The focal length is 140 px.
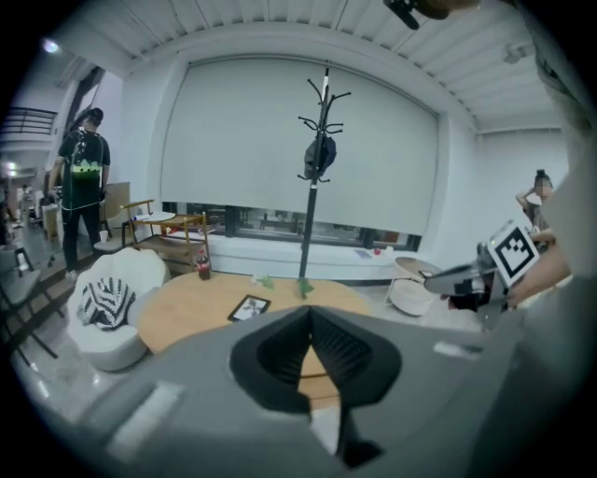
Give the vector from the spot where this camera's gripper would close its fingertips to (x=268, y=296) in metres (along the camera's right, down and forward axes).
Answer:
(-0.160, 0.216, 0.471)

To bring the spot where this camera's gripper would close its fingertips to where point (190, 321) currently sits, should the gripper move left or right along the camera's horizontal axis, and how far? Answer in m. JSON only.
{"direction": "left", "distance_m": 0.392}

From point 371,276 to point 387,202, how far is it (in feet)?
2.817

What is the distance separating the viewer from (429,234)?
4.993 feet

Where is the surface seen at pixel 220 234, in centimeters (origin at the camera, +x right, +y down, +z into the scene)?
(-90.1, -0.7, 141.5)

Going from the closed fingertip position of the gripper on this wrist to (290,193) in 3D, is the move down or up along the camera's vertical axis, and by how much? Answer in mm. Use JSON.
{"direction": "up", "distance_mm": 450}

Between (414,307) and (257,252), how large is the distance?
1.497m

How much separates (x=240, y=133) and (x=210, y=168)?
438 mm

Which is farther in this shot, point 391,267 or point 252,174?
point 391,267

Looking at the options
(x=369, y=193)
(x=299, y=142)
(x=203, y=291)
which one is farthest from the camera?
(x=369, y=193)

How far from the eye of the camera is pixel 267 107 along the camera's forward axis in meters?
1.023

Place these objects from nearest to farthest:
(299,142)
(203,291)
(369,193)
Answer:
1. (203,291)
2. (299,142)
3. (369,193)

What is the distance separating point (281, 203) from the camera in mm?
1318

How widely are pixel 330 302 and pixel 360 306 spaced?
5.54 inches

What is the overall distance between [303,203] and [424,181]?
1.574 m

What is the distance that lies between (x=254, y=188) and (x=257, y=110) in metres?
0.754

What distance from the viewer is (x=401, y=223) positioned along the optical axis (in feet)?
4.966

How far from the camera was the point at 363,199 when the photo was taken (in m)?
1.380

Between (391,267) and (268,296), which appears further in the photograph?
(391,267)

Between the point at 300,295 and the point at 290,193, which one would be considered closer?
the point at 300,295

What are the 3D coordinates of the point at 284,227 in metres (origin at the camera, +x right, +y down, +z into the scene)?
(-0.197, -0.090, 1.541)

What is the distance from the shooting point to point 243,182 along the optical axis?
1.214 metres

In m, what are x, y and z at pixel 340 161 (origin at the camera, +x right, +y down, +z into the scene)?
(0.369, -0.713, 1.248)

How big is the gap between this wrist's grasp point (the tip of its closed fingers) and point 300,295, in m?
0.553

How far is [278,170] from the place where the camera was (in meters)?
1.220

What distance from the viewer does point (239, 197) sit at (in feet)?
4.103

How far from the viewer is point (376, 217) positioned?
1.454 m
